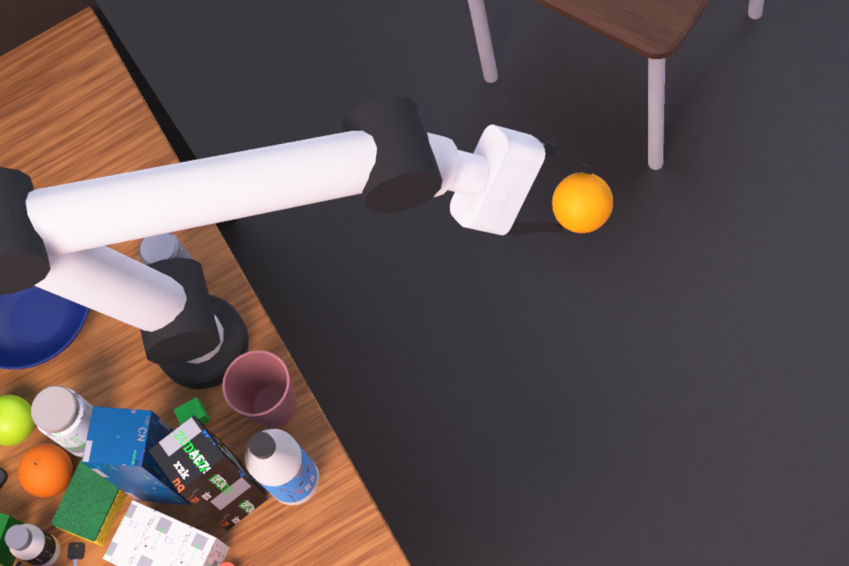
The distance between the lens and the box seen at x=129, y=453 is 1.7 m.
The distance between the lens and the key seen at x=76, y=552 is 1.9 m.
The distance between the lens and the sponge seen at x=88, y=506 is 1.9 m.
The distance between the lens and the surface at x=745, y=282 is 2.8 m.
The distance between the lens and the surface at x=162, y=229 is 1.6 m.
